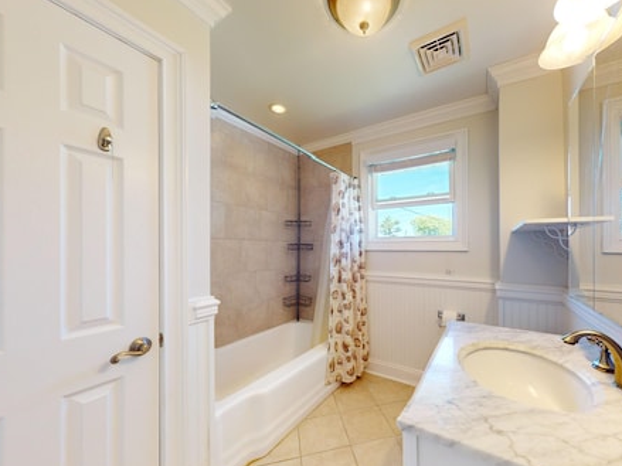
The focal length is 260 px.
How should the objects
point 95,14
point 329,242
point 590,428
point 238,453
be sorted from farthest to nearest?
point 329,242 > point 238,453 > point 95,14 > point 590,428

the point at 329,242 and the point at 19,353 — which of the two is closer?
the point at 19,353

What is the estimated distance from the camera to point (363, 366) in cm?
219

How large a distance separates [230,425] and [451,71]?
2324 millimetres

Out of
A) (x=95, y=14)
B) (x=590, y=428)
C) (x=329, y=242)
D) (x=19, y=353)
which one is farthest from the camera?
(x=329, y=242)

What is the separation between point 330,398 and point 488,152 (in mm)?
2128

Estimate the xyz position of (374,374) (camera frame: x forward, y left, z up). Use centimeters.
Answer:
(218, -60, -123)

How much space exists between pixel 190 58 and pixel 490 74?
165 cm

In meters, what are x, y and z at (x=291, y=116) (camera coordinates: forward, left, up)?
(2.24, 0.10, 0.94)

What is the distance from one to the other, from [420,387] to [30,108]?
4.45 feet

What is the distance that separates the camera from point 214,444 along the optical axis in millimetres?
1227

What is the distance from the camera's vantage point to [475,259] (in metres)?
1.77

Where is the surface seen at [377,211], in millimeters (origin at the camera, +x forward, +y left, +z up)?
(2360, -663, 188)

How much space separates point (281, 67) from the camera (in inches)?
65.0

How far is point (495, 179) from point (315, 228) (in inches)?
62.7

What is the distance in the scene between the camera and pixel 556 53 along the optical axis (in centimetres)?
82

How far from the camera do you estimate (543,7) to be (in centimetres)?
107

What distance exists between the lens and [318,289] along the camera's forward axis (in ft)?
8.32

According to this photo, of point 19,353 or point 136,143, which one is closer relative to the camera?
point 19,353

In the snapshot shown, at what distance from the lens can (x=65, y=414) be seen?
2.95 feet

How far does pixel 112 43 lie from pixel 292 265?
6.76 feet

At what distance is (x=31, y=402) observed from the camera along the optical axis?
0.84 metres

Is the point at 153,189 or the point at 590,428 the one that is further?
the point at 153,189
